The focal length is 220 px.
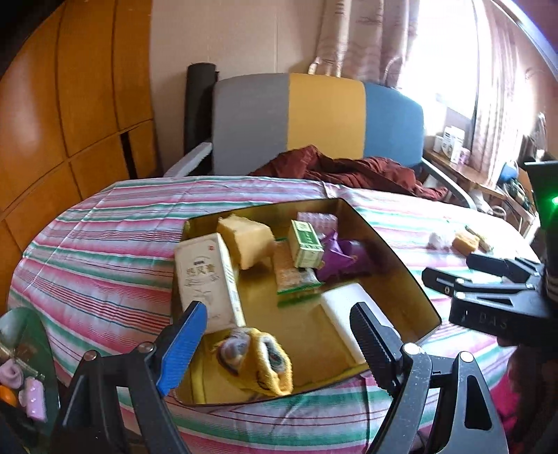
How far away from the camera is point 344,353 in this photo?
0.689 ft

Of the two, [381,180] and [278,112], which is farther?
[278,112]

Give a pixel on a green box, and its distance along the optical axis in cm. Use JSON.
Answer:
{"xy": [305, 242], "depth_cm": 27.4}

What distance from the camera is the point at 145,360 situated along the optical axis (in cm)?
6.3

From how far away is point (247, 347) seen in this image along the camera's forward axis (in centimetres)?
15.9

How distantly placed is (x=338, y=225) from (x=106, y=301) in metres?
0.412

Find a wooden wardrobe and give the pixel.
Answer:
(70,105)

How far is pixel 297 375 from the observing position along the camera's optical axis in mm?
193

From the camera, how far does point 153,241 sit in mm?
356

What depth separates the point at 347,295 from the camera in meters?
0.242

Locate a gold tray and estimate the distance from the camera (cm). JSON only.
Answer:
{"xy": [402, 295], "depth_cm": 24.2}

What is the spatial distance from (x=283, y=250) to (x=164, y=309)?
0.187m

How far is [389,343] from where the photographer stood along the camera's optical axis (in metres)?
0.074

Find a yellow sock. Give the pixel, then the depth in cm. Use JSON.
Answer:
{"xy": [262, 363], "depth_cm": 15.1}

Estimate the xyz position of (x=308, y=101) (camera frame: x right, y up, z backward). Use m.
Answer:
(0.146, 0.671, -0.838)

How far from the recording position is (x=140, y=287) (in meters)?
0.273

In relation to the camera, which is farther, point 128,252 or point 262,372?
point 128,252

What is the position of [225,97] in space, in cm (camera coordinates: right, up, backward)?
(-25.9, 72.2, -84.9)

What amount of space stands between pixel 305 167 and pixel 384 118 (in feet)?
2.066

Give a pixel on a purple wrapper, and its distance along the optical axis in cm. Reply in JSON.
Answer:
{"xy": [344, 257], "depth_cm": 27.4}

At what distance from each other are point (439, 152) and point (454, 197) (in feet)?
1.878

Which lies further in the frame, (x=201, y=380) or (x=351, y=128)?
(x=351, y=128)

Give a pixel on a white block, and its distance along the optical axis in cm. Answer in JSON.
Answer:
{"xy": [339, 307], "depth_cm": 22.6}
